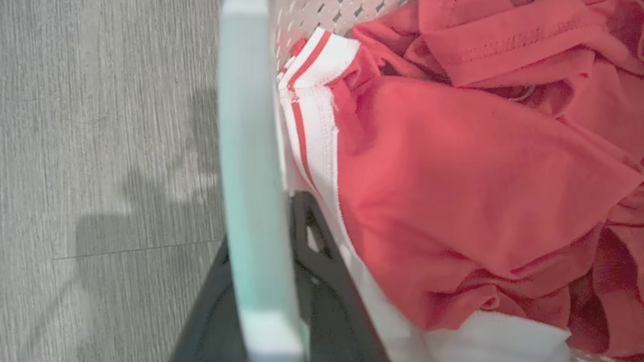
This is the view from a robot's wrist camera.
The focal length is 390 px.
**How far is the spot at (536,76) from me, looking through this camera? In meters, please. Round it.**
0.17 m.

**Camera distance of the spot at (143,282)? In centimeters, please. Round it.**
23 cm.

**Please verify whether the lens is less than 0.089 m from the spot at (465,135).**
No.

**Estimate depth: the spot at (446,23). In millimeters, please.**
174 mm.

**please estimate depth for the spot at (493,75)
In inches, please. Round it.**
7 in.

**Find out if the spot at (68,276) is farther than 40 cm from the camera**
No.

